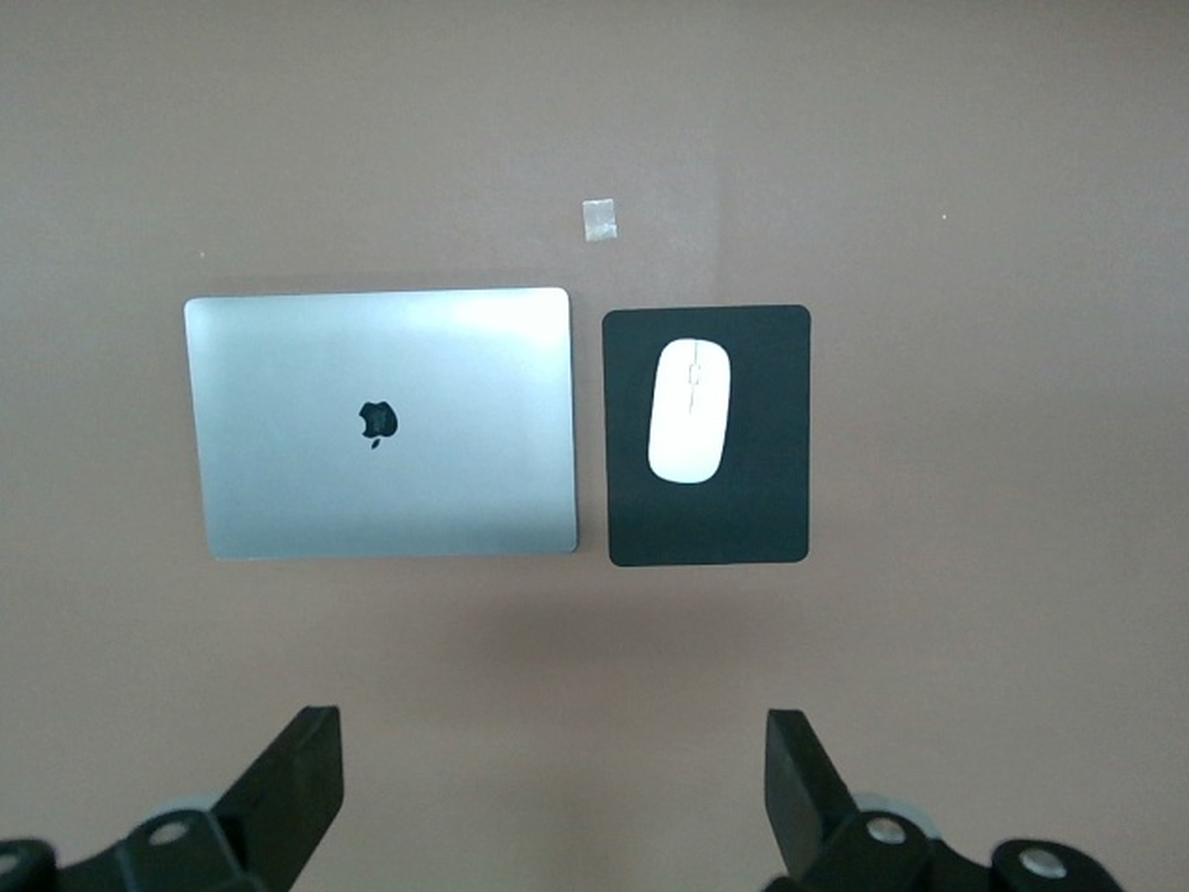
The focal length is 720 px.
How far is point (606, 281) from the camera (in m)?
0.560
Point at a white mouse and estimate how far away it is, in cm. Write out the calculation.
Position in the image: (692, 394)
Opposite edges: (682, 481), (697, 340)
Apparent size = sqrt((697 - 682)^2 + (481 - 340)^2) = 142 px
True size ≈ 11.2 cm
Distance = focal length * true size / apparent size = 720 * 11.2 / 142 = 56.8 cm
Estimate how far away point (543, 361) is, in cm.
56.0
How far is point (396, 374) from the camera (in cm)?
56.2
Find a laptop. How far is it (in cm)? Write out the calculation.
Position in the image: (394, 422)
Opposite edges: (195, 431), (570, 419)
Apparent size = sqrt((570 - 195)^2 + (431 - 419)^2) = 375 px
True size ≈ 30.2 cm
Distance = focal length * true size / apparent size = 720 * 30.2 / 375 = 58.0 cm
